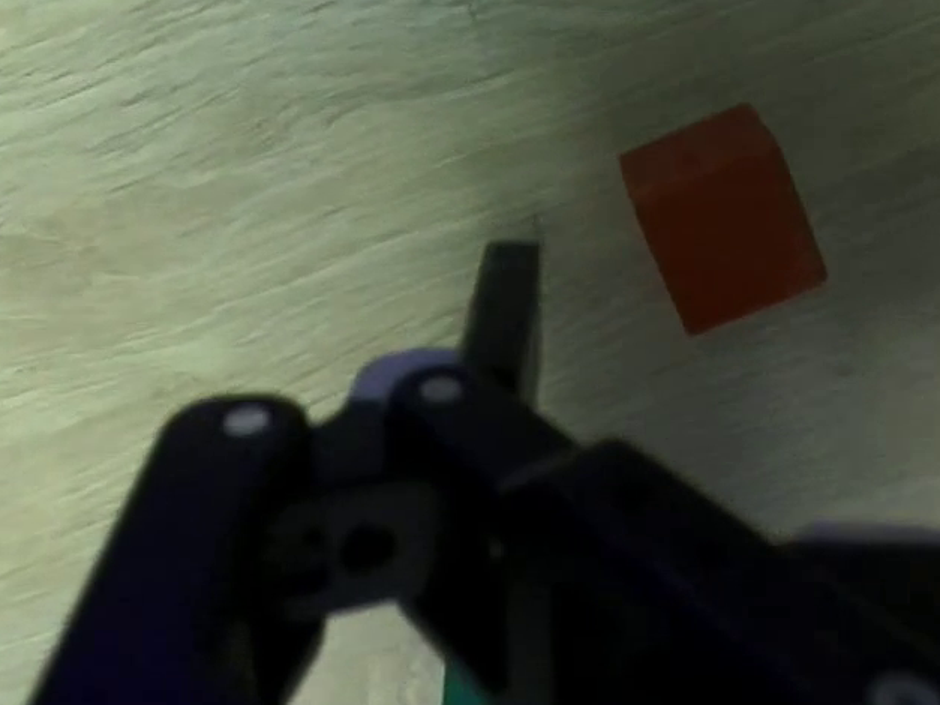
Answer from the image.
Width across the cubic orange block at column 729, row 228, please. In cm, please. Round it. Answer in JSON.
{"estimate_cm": 4}

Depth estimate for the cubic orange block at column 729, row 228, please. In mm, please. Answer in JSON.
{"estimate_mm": 273}

